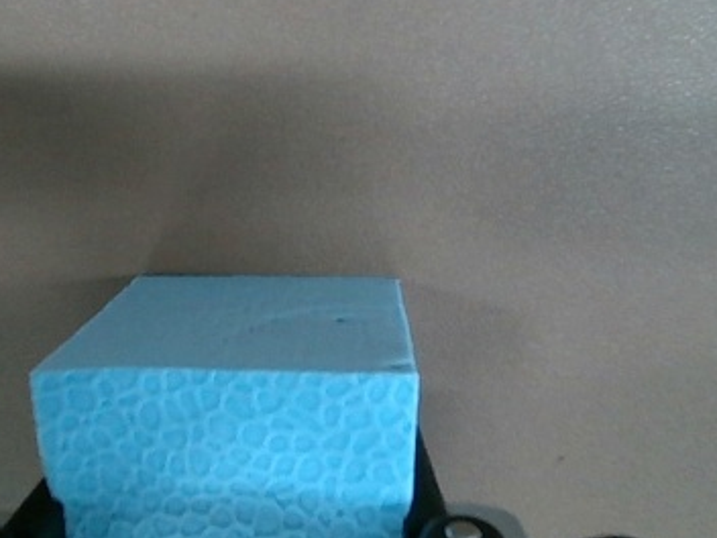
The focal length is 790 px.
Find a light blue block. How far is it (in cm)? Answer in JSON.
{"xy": [227, 416], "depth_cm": 12.0}
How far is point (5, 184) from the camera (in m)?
0.18
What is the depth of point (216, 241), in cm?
17.8
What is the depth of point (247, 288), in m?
0.17
